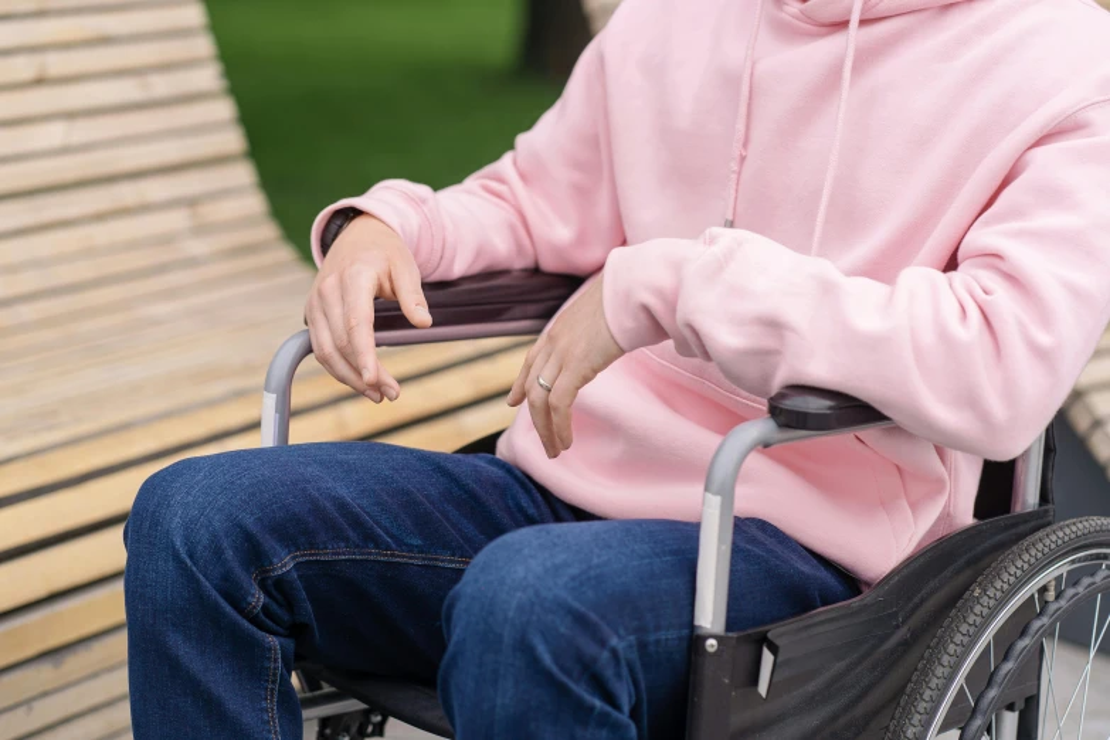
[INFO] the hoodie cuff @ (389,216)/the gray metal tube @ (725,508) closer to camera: The gray metal tube
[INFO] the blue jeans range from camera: 1.9 m
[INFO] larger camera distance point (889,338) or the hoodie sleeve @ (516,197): The hoodie sleeve @ (516,197)
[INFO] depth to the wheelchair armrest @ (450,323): 2.0 m
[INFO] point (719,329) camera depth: 1.7 m
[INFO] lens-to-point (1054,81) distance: 1.8 m
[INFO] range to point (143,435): 2.5 m
